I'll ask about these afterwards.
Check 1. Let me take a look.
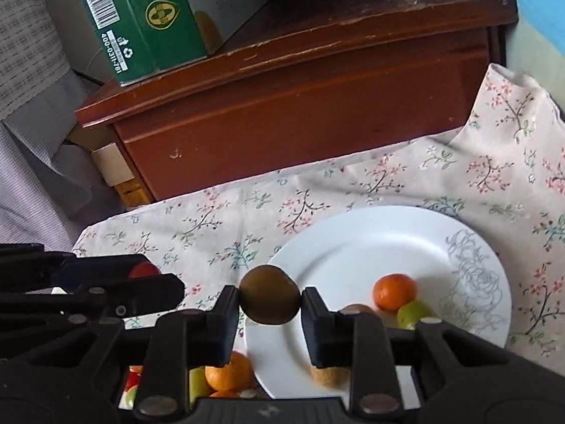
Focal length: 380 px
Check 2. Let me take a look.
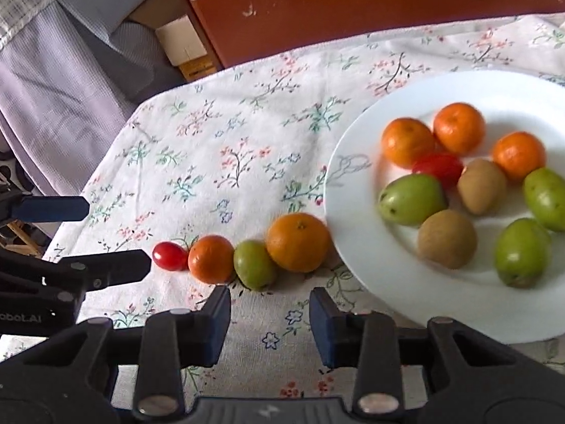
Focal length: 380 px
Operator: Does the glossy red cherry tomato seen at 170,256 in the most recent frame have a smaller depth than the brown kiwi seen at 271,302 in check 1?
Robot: No.
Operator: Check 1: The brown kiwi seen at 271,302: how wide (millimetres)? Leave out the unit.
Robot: 25
